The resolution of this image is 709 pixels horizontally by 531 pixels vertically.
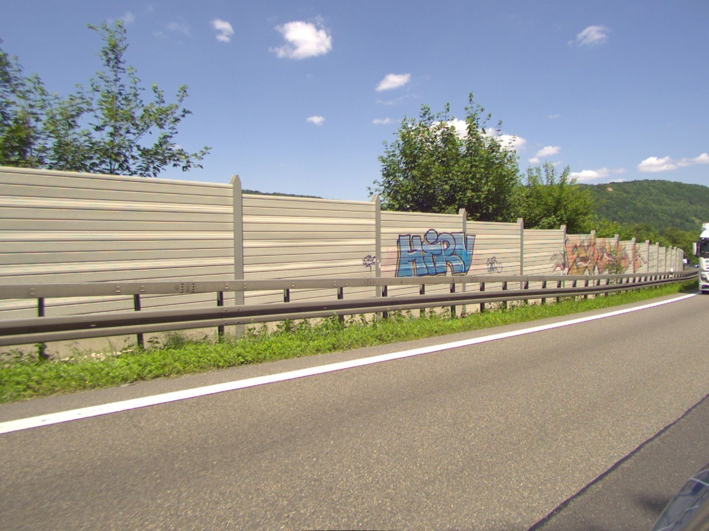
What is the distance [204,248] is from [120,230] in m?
1.51

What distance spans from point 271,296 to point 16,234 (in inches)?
180

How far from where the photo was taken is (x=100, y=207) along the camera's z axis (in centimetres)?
736

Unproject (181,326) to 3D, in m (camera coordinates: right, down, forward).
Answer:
(-2.64, 0.90, 6.70)

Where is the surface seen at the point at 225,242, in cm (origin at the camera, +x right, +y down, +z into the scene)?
(-259, -44, 884)

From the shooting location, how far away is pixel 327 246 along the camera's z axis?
10504 millimetres

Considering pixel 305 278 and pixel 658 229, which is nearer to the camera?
pixel 305 278

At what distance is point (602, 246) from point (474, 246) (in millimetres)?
12321

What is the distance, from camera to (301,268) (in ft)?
33.0

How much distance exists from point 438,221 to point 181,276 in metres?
7.84

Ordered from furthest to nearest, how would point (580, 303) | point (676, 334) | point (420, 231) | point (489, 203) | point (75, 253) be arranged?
point (489, 203), point (580, 303), point (420, 231), point (676, 334), point (75, 253)

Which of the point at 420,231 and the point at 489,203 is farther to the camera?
the point at 489,203

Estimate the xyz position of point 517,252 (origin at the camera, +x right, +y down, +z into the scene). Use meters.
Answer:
(6.17, -0.49, 16.75)

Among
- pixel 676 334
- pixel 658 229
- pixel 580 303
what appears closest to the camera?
pixel 676 334

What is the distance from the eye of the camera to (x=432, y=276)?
36.0ft

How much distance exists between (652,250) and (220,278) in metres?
33.1

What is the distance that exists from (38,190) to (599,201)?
24.1 m

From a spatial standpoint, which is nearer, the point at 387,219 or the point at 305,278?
the point at 305,278

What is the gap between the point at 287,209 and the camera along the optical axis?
9.74 meters

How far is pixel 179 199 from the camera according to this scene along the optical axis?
27.0 feet

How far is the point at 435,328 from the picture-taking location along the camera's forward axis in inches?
388

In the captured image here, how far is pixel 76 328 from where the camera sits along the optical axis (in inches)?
229

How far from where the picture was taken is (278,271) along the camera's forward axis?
9694 mm
